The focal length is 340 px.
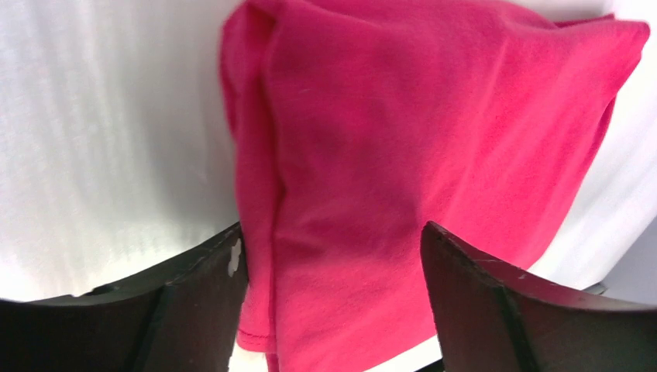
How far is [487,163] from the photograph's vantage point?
16.8 centimetres

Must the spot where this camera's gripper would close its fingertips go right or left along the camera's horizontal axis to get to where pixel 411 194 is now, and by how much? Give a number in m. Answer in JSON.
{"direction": "right", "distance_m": 0.032}

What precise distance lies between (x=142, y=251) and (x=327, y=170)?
0.08m

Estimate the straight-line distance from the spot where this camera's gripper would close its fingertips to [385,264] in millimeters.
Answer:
29

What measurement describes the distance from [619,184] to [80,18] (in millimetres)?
482

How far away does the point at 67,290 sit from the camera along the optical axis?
0.423 feet

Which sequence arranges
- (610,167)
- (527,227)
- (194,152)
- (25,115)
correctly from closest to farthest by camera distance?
(25,115), (194,152), (527,227), (610,167)

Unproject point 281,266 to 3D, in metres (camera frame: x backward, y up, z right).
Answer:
(-0.133, -0.032, -0.021)

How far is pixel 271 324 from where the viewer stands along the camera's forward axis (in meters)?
0.15

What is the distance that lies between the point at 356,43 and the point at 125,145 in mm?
83

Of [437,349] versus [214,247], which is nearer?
[214,247]

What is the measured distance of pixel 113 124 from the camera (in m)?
0.11

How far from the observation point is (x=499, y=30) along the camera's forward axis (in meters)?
0.13

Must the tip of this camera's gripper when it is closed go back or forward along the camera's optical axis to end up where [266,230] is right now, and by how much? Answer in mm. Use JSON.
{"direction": "back", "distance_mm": 25}

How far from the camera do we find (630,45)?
179 millimetres

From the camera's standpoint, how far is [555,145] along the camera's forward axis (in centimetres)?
19.3

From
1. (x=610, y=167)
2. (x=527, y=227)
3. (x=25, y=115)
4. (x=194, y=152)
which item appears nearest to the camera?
(x=25, y=115)

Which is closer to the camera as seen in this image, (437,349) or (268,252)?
(268,252)

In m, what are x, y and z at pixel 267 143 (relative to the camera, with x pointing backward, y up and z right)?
(-0.113, 0.014, -0.022)

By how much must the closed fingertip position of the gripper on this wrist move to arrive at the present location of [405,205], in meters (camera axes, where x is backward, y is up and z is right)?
(0.008, 0.011, 0.030)

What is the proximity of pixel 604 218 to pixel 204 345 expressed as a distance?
0.49 metres

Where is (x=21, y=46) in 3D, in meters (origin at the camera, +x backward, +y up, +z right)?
(-0.087, 0.037, -0.082)

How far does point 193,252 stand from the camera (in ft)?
0.34

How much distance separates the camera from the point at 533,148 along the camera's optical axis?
0.18 meters

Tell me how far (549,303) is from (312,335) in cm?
12.0

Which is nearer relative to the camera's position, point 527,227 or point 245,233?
point 245,233

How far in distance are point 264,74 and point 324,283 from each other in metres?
0.09
